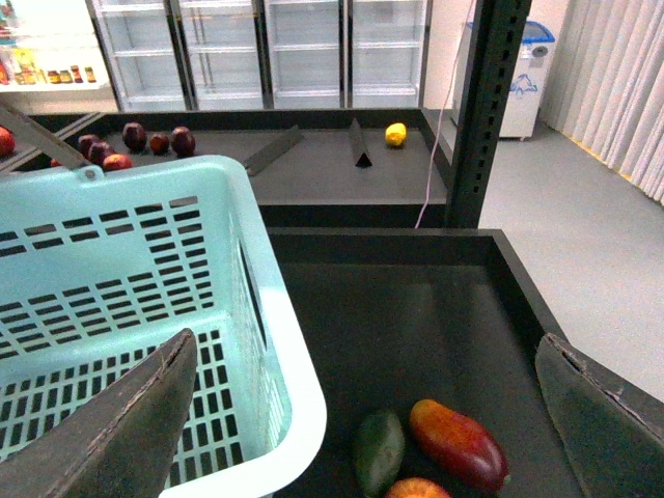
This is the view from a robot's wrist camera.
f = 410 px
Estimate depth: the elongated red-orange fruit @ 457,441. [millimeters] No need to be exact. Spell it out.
Four hundred sixty-four millimetres
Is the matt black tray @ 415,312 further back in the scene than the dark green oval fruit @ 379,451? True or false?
True
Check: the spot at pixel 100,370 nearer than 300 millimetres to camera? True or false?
False
